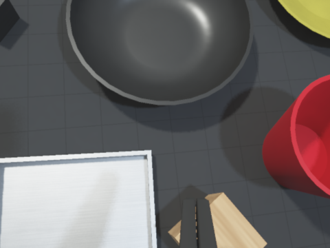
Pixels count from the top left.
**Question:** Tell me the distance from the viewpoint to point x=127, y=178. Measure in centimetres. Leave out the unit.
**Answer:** 24.5

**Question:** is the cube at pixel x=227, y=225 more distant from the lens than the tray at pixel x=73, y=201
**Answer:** No.

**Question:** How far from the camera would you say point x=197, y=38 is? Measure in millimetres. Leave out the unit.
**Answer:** 283

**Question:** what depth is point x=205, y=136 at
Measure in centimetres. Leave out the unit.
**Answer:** 26.3

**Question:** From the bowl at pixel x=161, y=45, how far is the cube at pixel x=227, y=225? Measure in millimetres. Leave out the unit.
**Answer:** 162

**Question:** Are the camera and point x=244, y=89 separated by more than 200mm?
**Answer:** Yes.

